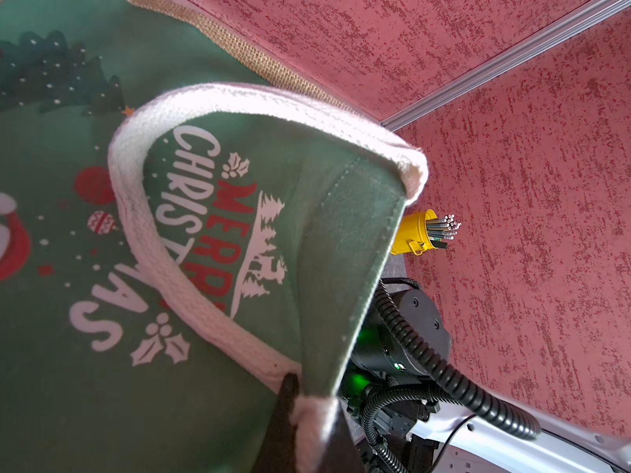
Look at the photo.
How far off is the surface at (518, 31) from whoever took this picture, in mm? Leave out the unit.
596
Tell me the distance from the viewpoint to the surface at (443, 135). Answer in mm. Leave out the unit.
772
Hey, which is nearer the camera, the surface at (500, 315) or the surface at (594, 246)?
surface at (594, 246)
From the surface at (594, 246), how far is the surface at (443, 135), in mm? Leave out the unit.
412
